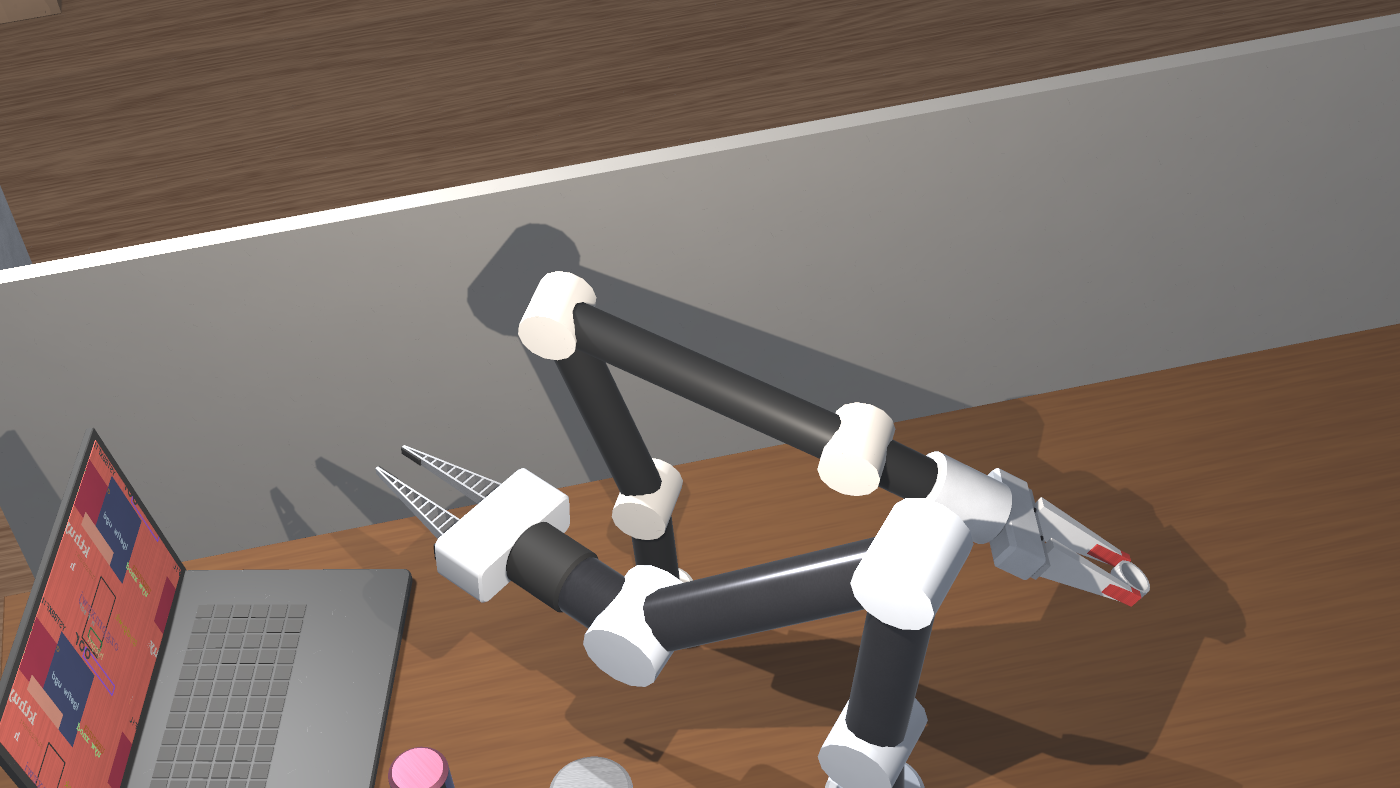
> Tell me if the point at (387, 604) is nearer to the camera than 2.8 m.
yes
> how far away is the point at (581, 524) from the camera in this shot
2.21 m
> Checking: how far is the cap at (1131, 576) from my camera right now?
1.90 m
> Tell which is farther away: the point at (359, 782) or the point at (242, 534).
the point at (242, 534)
